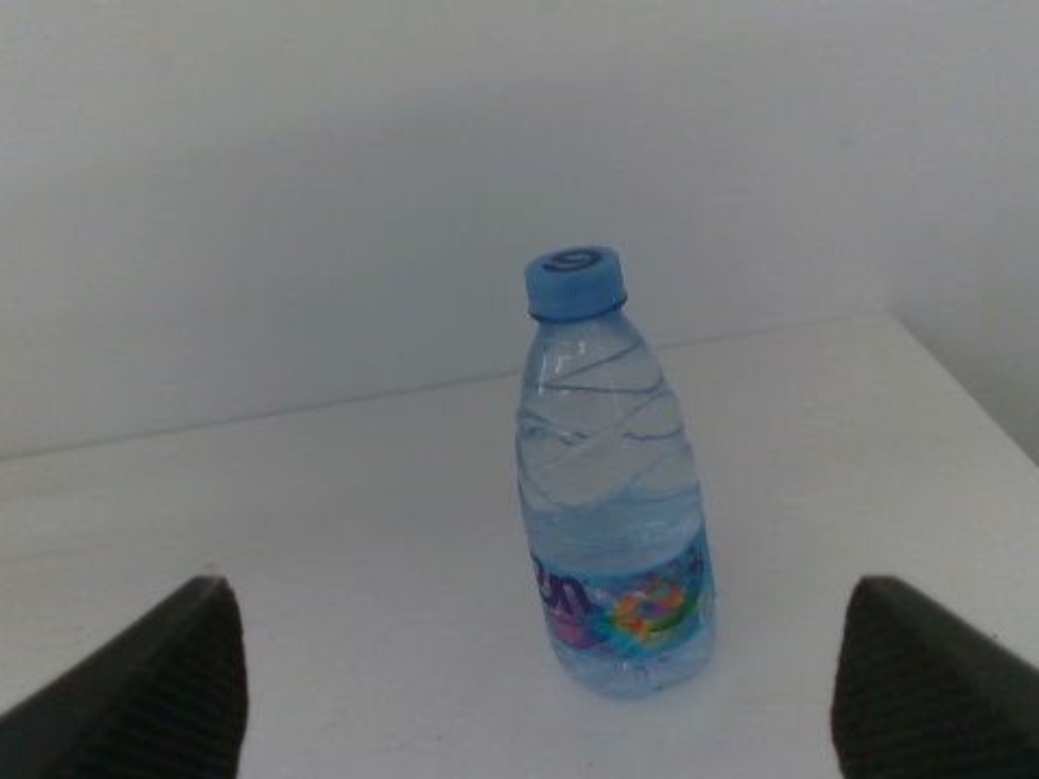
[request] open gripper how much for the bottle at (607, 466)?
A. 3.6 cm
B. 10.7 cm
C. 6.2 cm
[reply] C
